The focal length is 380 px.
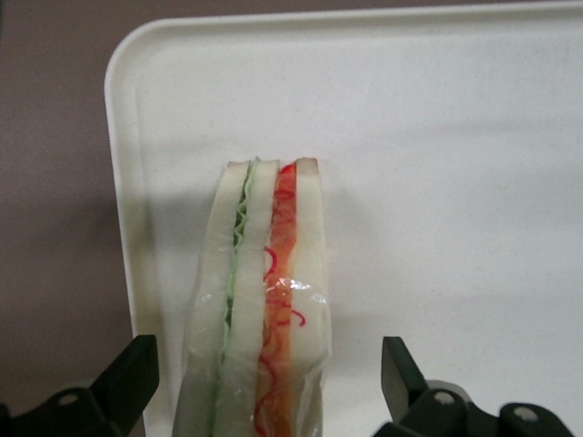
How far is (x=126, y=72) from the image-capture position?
0.19 metres

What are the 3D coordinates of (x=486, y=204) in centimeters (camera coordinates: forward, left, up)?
(20.2, -10.5, 0.8)

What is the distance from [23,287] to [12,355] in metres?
0.04

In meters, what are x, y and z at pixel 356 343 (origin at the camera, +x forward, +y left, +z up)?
(0.213, -0.037, -0.070)

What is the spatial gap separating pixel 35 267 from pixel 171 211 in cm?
8.3

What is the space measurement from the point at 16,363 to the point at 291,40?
0.768 ft

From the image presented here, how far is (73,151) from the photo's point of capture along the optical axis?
7.97 inches

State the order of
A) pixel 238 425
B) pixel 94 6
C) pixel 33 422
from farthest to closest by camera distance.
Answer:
pixel 94 6, pixel 238 425, pixel 33 422

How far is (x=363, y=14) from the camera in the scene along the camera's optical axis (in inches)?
7.22

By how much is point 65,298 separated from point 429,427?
0.20 meters

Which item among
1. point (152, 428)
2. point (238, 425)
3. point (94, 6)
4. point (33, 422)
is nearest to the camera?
point (33, 422)

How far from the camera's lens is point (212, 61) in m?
0.19

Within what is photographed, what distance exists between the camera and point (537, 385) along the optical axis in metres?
0.22

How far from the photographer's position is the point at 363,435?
0.22 m

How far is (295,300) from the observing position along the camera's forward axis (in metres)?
0.14

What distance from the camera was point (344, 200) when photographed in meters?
0.20

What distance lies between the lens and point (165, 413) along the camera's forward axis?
217 millimetres

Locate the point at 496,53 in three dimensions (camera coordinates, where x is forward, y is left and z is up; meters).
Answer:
(0.192, -0.105, 0.085)

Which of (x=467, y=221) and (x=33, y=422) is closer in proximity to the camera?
(x=33, y=422)

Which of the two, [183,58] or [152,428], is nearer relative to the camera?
[183,58]

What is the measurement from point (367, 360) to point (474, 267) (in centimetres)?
7.9

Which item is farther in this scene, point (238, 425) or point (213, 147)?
point (213, 147)

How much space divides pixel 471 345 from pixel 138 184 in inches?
8.04
